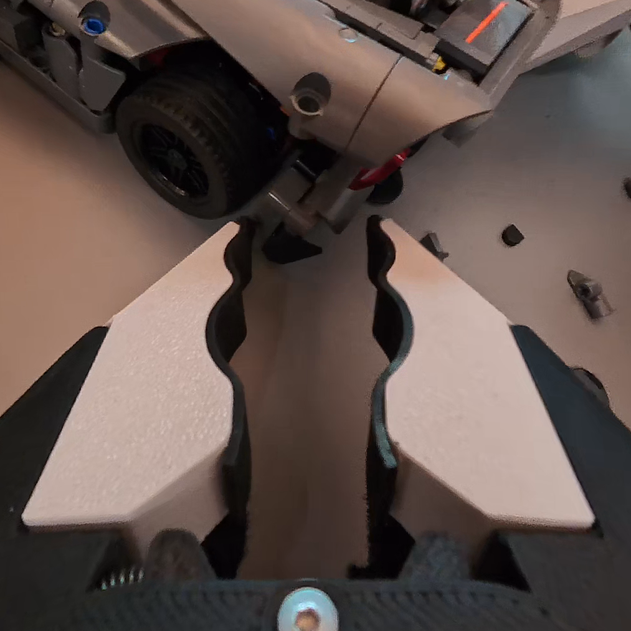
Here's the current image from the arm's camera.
Query: Tell me how far into the scene the spot at 368,388 sits, measured from the camera.
A) 11.4in B) 6.8in
Result: B)
Query: For the spot at 4,15 and the spot at 385,421, how much farther from the camera is the first?
A) 2.6in B) 1.7in C) 3.8in
Result: A)
Query: What's the distance from my viewpoint to the spot at 144,330?
A) 5.2in B) 3.6in
Result: B)
Query: Which is closer to where the photo was taken from, the spot at 284,12 or the spot at 319,397?
A) the spot at 319,397 B) the spot at 284,12
Result: B)
Query: How far does the spot at 156,479 lie from the point of view of this shot?
A) 4.1in B) 2.7in C) 1.1in D) 1.8in
Result: B)
